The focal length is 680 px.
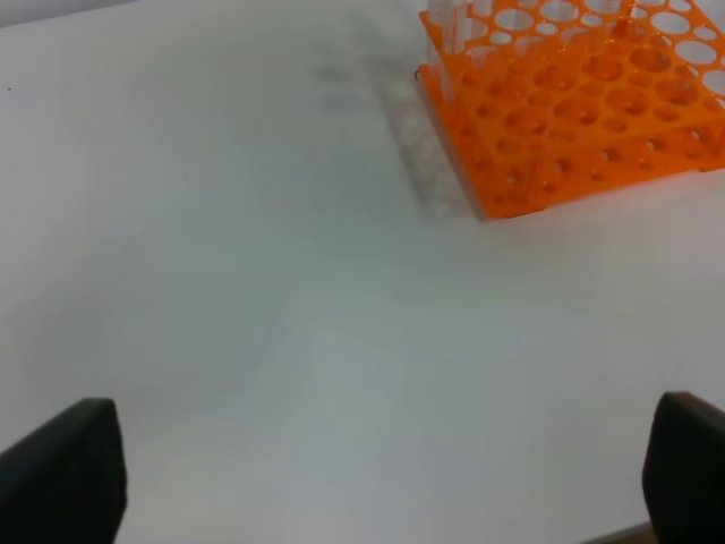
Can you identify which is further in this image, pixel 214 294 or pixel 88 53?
pixel 88 53

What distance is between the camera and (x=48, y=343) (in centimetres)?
38.6

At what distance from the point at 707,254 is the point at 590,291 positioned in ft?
0.256

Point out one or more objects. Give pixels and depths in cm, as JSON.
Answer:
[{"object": "rack", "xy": [578, 102], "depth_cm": 42.4}]

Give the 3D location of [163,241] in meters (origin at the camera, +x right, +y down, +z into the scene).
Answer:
(-0.129, -0.022, 0.431)

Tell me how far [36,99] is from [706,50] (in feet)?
1.587

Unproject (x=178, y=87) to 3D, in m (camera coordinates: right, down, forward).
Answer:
(-0.146, -0.144, 0.528)

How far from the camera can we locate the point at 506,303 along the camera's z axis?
39.5cm

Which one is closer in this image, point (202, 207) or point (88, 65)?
point (202, 207)

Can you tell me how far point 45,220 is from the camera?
44.5 centimetres

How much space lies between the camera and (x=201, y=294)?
15.94 inches

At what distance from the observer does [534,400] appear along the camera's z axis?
0.357 m

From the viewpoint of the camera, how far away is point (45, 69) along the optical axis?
54.6 centimetres

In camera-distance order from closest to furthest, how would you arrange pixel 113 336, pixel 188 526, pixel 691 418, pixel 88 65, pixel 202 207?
pixel 691 418, pixel 188 526, pixel 113 336, pixel 202 207, pixel 88 65

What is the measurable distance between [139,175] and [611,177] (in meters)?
0.310

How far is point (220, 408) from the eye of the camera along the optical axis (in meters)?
0.358

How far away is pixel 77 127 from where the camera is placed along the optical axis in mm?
501

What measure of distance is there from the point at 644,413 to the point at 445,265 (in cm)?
13.5
